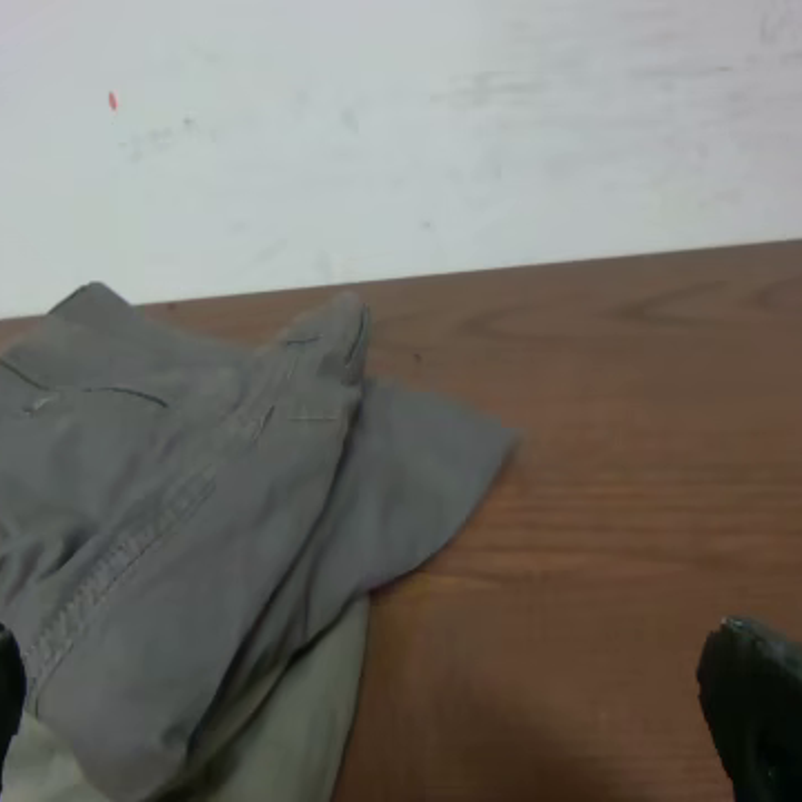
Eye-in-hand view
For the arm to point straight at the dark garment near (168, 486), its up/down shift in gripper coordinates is 7 centimeters down.
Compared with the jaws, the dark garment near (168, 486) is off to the left.
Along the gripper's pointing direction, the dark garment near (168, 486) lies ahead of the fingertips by 16 centimeters.
